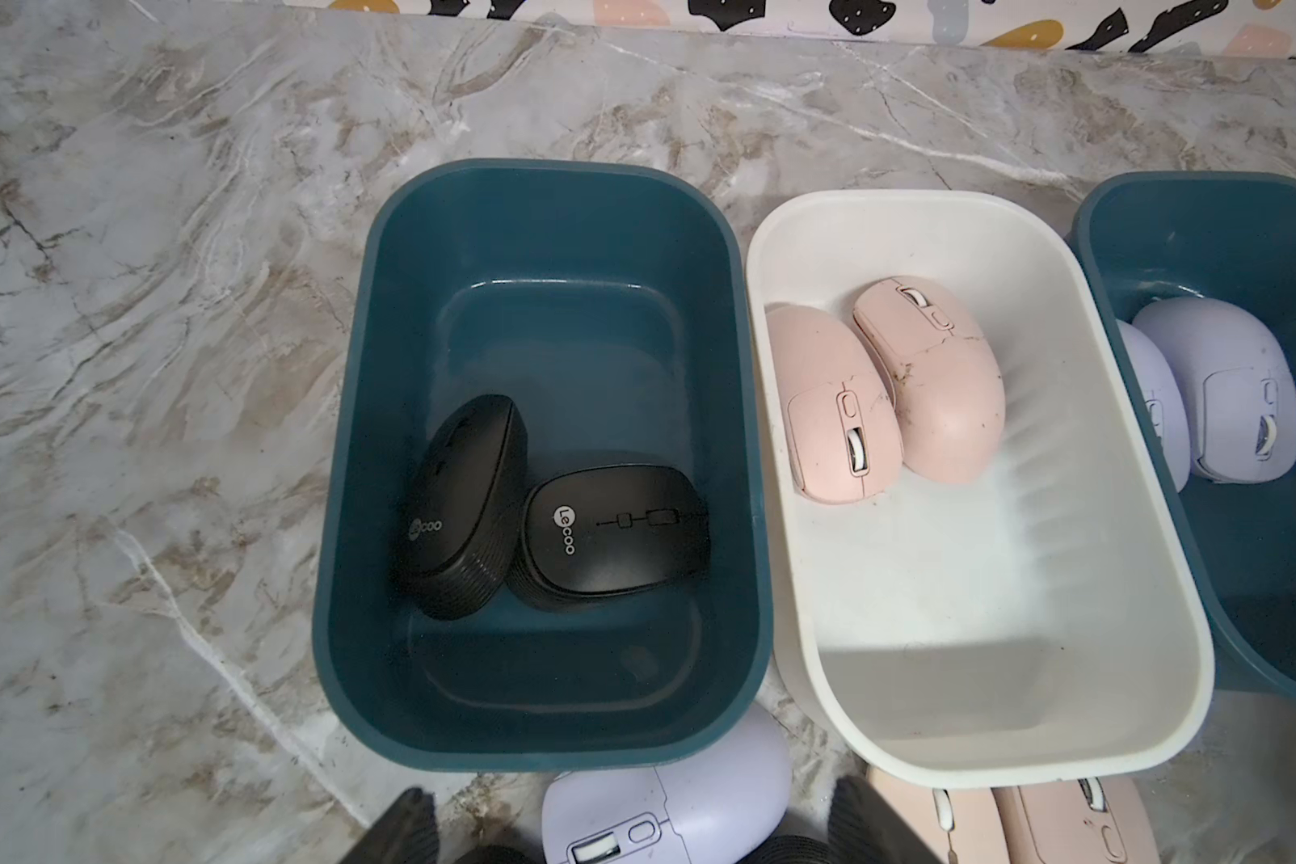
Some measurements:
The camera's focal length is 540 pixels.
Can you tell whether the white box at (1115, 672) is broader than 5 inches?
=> Yes
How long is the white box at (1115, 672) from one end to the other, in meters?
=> Approximately 0.246 meters.
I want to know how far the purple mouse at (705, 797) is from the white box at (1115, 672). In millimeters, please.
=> Around 185 millimeters, point to point.
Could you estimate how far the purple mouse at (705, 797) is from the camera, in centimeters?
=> Approximately 20.8 centimeters.
